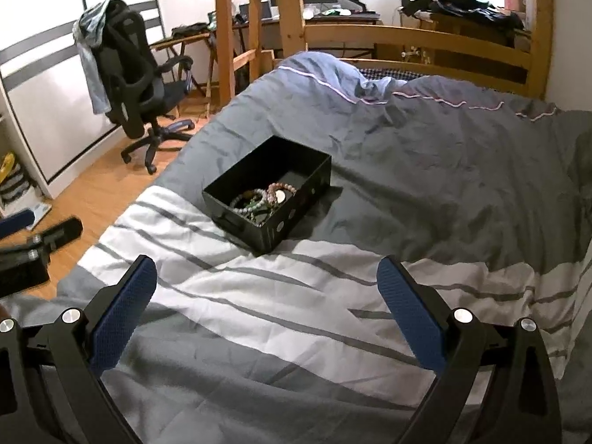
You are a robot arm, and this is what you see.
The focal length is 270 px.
The black box seen at column 279, row 159 has a width of 13.5 cm.
The distance from the camera to the grey duvet seen at column 279, row 359 is 23.4 cm.
